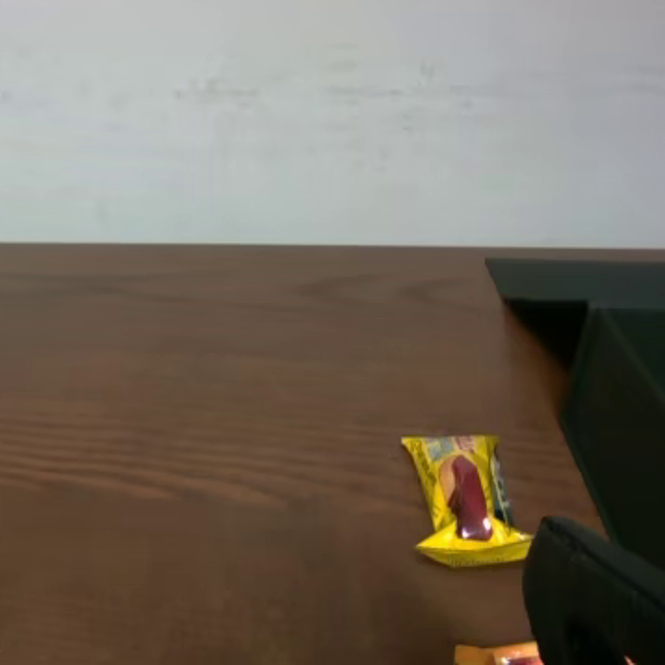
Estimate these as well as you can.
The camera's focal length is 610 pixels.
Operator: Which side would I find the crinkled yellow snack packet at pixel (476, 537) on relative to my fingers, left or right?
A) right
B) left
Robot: A)
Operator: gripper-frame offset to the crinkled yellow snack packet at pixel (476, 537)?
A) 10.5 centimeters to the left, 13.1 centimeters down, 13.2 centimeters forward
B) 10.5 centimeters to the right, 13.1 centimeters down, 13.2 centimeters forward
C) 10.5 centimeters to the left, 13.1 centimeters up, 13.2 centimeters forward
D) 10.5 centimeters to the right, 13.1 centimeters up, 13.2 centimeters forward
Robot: B)
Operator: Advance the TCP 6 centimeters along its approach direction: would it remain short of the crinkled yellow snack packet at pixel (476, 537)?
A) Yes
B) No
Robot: A)
